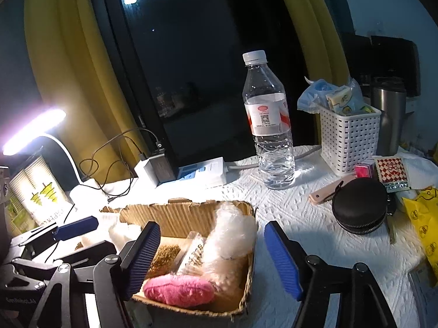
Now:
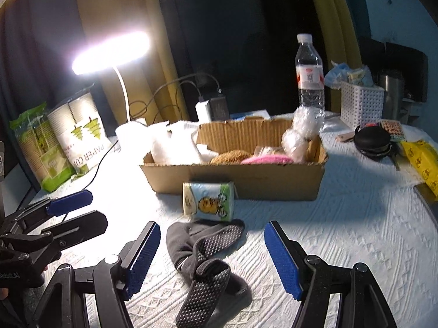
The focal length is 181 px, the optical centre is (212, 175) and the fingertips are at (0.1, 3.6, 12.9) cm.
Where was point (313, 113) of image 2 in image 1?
[237, 219]
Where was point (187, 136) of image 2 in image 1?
[106, 230]
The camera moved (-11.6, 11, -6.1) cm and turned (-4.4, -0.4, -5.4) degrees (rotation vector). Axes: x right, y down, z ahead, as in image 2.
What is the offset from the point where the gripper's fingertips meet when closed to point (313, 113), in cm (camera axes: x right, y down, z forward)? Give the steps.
Match in image 1: (237, 219)
Lens distortion: too large to triangulate
Estimated depth ≈ 20.3 cm
Right of the camera ≈ 13.5 cm
Down from the camera ≈ -8.3 cm
Offset = (right, down, depth) - fingertips = (13.5, -8.3, 20.3) - (0.1, 3.6, 12.9) = (13.4, -11.9, 7.4) cm
Would closing now pinch that exact spot? no
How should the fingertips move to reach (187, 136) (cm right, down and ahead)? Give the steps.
Match in image 1: (106, 230)
Lens distortion: too large to triangulate
Estimated depth ≈ 28.4 cm
Right of the camera ≈ -3.9 cm
Down from the camera ≈ -6.3 cm
Offset = (right, down, depth) - fingertips = (-3.9, -6.3, 28.4) - (0.1, 3.6, 12.9) = (-4.0, -9.9, 15.5) cm
Would closing now pinch that exact spot? no
